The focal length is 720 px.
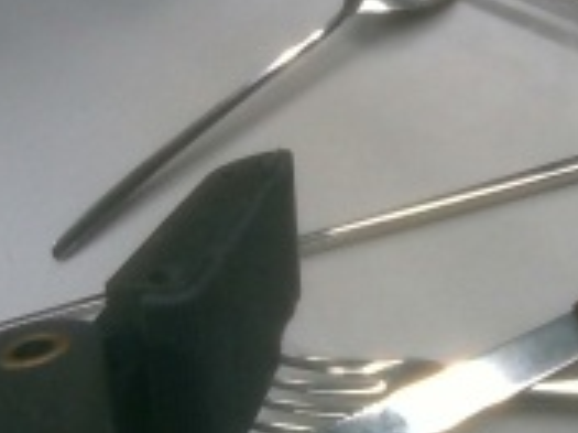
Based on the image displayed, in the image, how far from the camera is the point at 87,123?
296 mm

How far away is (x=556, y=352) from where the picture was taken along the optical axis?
0.177m

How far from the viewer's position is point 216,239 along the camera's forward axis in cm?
8.0

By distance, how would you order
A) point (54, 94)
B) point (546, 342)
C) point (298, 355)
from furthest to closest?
point (54, 94) → point (298, 355) → point (546, 342)

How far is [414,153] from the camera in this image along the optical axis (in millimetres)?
240

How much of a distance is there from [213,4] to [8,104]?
0.299 ft

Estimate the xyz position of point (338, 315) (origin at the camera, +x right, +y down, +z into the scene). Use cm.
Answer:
(1.5, 2.9, 21.3)

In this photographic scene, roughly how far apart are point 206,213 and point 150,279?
14 mm

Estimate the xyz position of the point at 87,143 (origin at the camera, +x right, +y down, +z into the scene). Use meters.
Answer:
(-0.073, -0.028, 0.289)

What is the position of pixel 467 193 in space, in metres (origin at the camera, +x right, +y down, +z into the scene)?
(0.056, -0.007, 0.220)

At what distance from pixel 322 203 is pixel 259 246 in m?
0.154

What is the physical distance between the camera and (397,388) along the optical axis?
191mm

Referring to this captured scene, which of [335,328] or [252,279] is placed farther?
[335,328]

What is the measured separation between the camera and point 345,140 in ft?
0.829

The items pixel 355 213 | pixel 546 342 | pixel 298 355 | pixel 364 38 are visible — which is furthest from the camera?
pixel 364 38

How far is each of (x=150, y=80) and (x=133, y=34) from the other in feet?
0.112

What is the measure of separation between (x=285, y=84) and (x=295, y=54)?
0.013 m

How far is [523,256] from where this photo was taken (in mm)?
205

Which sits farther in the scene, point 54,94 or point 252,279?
point 54,94

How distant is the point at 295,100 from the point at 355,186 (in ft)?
0.165

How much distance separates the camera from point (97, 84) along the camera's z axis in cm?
30.9

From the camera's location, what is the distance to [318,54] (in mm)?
285

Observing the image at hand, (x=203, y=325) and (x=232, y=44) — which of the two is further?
(x=232, y=44)
